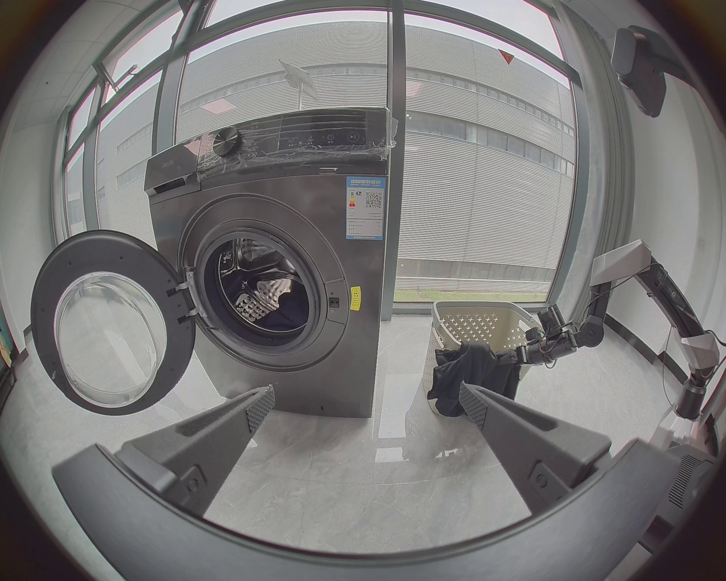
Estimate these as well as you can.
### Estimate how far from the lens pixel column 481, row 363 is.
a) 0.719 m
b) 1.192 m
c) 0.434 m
c) 0.434 m

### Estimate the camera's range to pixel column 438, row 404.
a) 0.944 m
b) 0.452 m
b) 0.452 m

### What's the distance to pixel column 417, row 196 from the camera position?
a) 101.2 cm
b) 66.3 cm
a) 101.2 cm

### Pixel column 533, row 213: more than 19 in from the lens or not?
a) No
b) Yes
b) Yes

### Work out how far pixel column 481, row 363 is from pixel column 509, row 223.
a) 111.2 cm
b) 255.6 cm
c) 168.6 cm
a) 111.2 cm

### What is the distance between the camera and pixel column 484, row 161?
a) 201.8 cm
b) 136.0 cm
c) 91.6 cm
c) 91.6 cm

